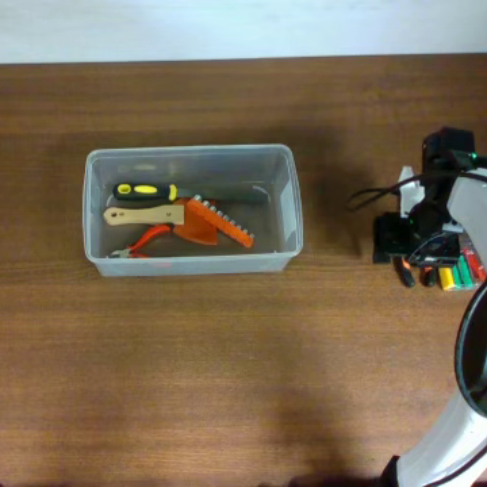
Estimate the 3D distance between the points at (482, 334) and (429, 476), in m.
0.197
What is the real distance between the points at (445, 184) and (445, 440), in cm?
27.9
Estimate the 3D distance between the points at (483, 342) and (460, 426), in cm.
10.5
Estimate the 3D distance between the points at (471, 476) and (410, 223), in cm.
32.6
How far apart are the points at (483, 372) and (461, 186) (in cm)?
23.3
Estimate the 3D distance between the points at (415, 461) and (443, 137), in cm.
39.4
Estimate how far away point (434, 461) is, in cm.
62.0
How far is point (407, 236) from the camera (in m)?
0.827
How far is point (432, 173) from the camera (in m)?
0.707
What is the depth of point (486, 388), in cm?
51.4
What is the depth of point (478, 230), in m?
0.617
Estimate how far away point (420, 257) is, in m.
0.839
